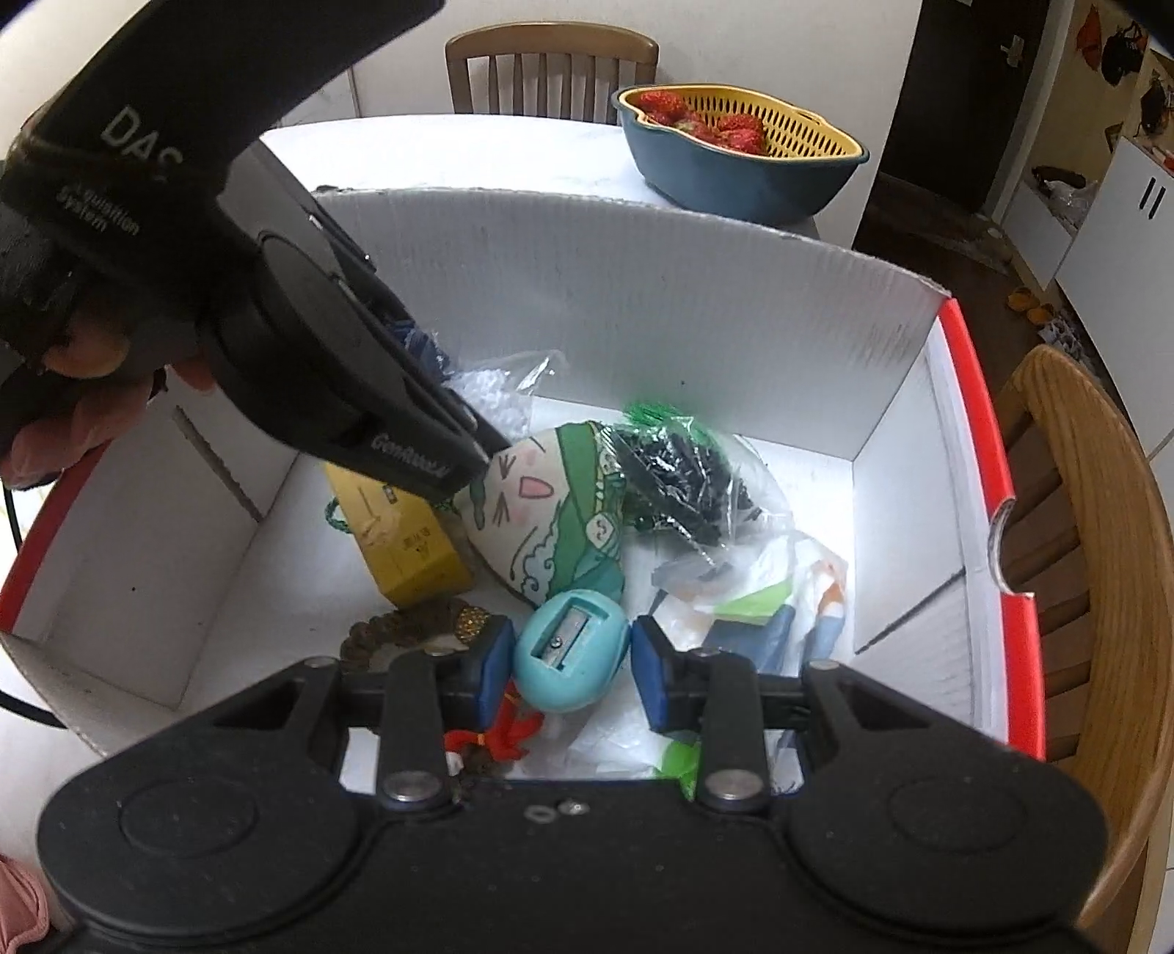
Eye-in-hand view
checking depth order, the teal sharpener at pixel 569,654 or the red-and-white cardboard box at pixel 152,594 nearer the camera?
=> teal sharpener
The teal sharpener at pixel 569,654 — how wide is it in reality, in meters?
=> 0.027
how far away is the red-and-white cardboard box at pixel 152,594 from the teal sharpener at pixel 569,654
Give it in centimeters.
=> 16.3
